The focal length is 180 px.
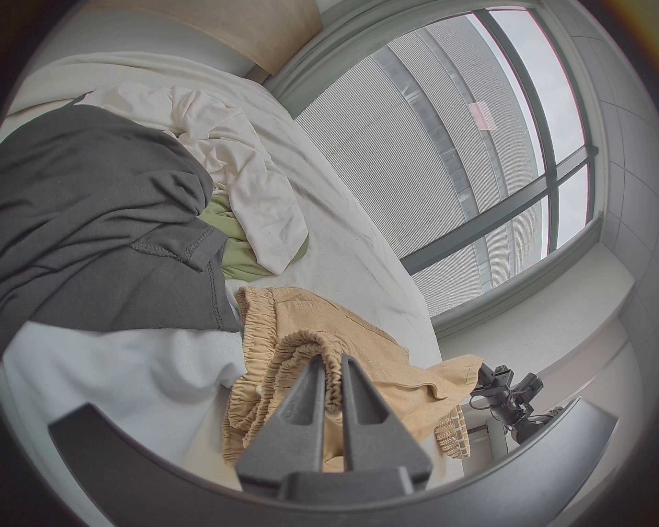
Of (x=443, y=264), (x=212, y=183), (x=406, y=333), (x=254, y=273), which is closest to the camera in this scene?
(x=212, y=183)

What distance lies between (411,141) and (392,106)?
243mm

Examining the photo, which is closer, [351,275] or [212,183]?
[212,183]

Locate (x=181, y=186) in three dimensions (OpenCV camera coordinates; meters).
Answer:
(-0.119, -0.062, 0.111)

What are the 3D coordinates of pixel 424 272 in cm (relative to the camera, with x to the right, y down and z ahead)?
(87.7, 8.5, 151.0)

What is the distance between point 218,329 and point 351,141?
118.3 cm

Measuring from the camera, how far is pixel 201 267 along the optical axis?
118 mm

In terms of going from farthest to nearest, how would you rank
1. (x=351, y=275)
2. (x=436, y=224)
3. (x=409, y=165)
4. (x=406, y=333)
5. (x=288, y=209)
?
(x=436, y=224)
(x=409, y=165)
(x=406, y=333)
(x=351, y=275)
(x=288, y=209)

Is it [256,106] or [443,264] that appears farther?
[443,264]

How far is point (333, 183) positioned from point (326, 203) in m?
0.271

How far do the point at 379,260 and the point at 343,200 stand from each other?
275 mm

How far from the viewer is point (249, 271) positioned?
0.184 meters

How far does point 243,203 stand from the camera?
0.183 m

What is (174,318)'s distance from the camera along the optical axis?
83 millimetres

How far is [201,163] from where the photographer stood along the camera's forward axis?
14.1 cm

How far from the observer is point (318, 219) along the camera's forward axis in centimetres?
38.8

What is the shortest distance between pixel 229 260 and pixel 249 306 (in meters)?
0.055

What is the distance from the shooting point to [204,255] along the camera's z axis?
12.4 centimetres

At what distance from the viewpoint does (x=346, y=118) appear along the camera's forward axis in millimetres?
873

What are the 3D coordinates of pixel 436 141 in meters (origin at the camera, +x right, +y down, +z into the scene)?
(0.689, -0.789, 0.896)

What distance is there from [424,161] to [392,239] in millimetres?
616

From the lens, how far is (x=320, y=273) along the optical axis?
0.302 m

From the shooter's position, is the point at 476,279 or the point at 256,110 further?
the point at 476,279
